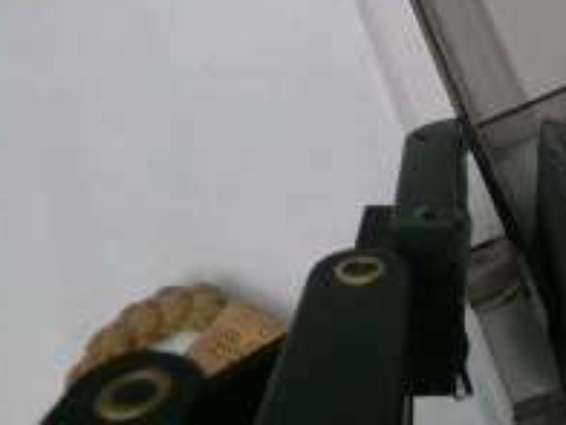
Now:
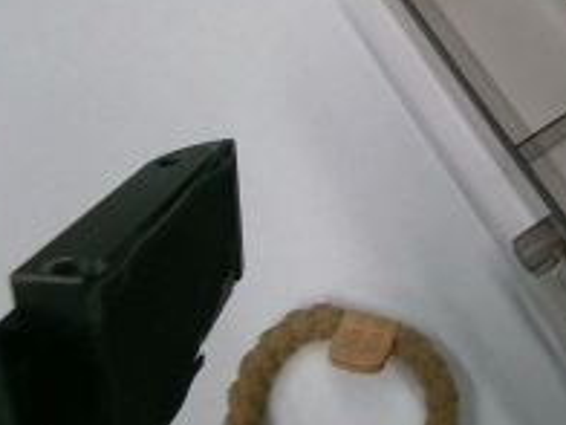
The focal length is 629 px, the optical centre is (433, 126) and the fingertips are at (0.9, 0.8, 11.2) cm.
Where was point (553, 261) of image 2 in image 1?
[502, 299]
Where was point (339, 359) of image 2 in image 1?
[198, 362]
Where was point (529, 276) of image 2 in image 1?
[470, 309]
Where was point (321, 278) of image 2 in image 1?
[220, 250]
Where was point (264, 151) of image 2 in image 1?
[187, 73]
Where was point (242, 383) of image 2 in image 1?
[84, 366]
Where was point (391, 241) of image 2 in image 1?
[314, 217]
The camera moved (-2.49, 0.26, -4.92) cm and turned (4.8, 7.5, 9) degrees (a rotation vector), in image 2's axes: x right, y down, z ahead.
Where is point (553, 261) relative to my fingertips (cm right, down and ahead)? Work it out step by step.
Same point in image 1: (502, 299)
Lens distortion: small
Without the rotation = (502, 299) rotated by (-4.8, -7.5, -9) degrees = (451, 348)
Disparity in x = 451 - 553 = -102 px
Pixels from centre = 451 - 433 = 18 px
Depth = (focal length * move right - pixels from centre * move ahead) / disparity = (629 * (-2.49) - 18 * (-4.92)) / (-102) = (-1566.21 - (-88.56)) / (-102) = -1477.65 / (-102) = 14.5 cm
Right of the camera = (x - centre x) * depth / focal length = (553 - 433) * 14.5 / 629 = 2.8 cm
Down from the camera = (y - centre y) * depth / focal length = (261 - 126) * 14.5 / 629 = 3.1 cm
Offset = (right, down, depth) - fingertips = (2.8, 3.1, 14.5) - (0.9, 0.8, 11.2) = (1.9, 2.3, 3.3) cm
Would the fingertips close on that exact spot? no
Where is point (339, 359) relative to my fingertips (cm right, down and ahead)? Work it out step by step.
Same point in image 1: (198, 362)
Lens distortion: small
Without the rotation = (198, 362) rotated by (-4.8, -7.5, -9) degrees = (137, 485)
Disparity in x = 137 - 339 = -202 px
Pixels from centre = 137 - 433 = -296 px
Depth = (focal length * move right - pixels from centre * move ahead) / disparity = (629 * (-2.49) - (-296) * (-4.92)) / (-202) = (-1566.21 - 1456.32) / (-202) = -3022.53 / (-202) = 15.0 cm
Right of the camera = (x - centre x) * depth / focal length = (339 - 433) * 15.0 / 629 = -2.2 cm
Down from the camera = (y - centre y) * depth / focal length = (359 - 126) * 15.0 / 629 = 5.6 cm
Offset = (right, down, depth) - fingertips = (-2.2, 5.6, 15.0) - (0.9, 0.8, 11.2) = (-3.1, 4.8, 3.8) cm
Would the fingertips close on that exact spot? no
